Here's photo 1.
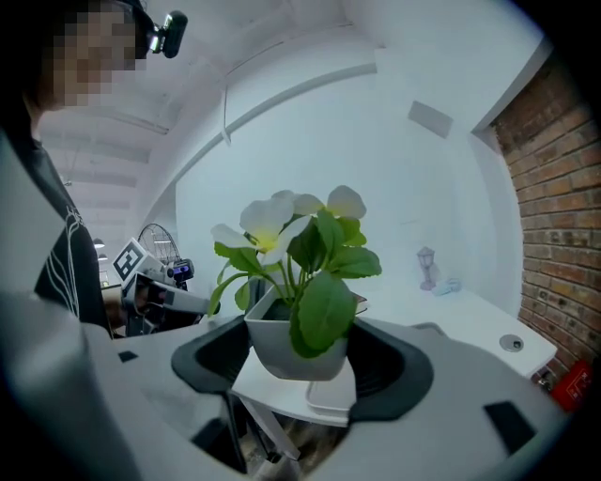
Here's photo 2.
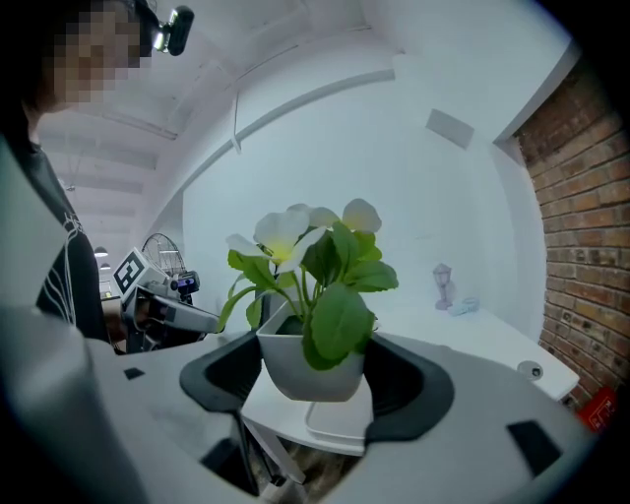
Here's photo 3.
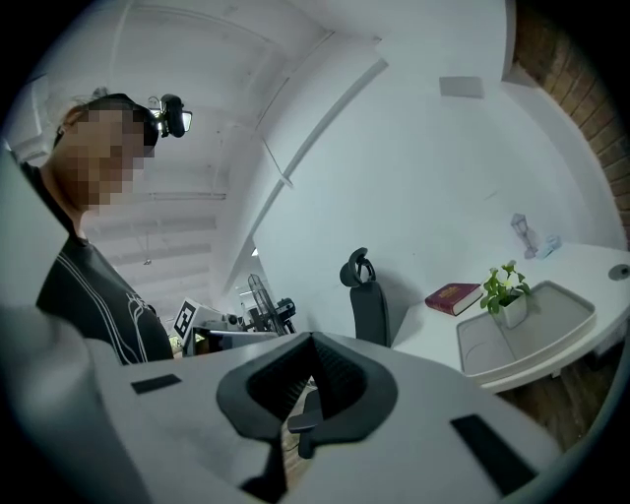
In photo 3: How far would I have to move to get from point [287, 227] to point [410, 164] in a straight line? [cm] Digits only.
107.6
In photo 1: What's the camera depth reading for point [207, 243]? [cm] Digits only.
108.6
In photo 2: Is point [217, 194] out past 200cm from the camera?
No
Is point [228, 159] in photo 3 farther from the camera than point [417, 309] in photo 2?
Yes
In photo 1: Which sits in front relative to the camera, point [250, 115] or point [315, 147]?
point [315, 147]
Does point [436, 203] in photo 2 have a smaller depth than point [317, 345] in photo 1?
No
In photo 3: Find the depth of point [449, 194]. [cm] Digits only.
52.6
